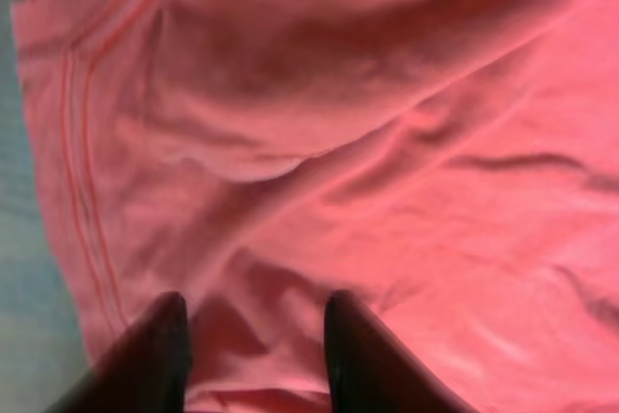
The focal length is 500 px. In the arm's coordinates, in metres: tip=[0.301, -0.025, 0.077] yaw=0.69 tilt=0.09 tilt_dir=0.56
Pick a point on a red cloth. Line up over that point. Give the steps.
Red cloth: pixel (381, 68)
Spot straight below the gripper: (234, 124)
Error right in the image ≈ 0.049 m
Error up in the image ≈ 0.020 m
Image right, in the arm's axes = (cos(yaw), sin(yaw)) = (cos(0.69), sin(0.69)) = (0.771, 0.637)
Image up, in the arm's axes = (-sin(yaw), cos(yaw)) = (-0.637, 0.771)
Move = error right · image right + error up · image up = 0.049 · (0.771, 0.637) + 0.020 · (-0.637, 0.771) = (0.025, 0.047) m
New position = tip + move = (0.301, -0.025) + (0.025, 0.047) = (0.326, 0.022) m
Length of the move = √(0.025² + 0.047²) = 0.053 m
Lined up already (within 0.02 m)? 0.053 ≥ 0.02, so no
